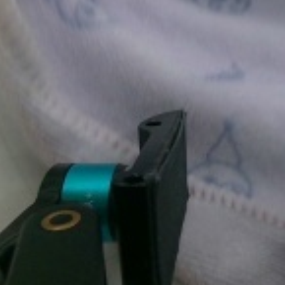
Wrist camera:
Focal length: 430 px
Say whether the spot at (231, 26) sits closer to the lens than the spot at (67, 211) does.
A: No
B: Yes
A
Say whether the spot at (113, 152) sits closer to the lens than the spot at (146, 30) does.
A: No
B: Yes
B
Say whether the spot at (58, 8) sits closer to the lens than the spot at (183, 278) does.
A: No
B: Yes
A
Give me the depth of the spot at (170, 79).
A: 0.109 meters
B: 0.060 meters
A
